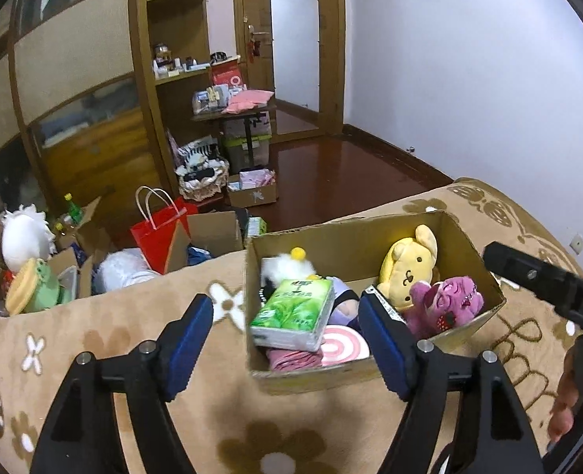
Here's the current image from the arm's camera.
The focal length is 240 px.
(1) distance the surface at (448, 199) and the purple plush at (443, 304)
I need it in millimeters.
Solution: Roughly 380 mm
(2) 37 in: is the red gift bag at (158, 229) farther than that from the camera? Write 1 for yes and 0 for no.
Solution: 0
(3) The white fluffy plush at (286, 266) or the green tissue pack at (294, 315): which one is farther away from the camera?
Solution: The white fluffy plush
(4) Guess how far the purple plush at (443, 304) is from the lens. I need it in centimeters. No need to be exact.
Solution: Roughly 17 cm
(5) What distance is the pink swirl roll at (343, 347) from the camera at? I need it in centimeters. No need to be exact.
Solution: Roughly 21 cm
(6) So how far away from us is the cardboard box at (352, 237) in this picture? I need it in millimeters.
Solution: Roughly 266 mm
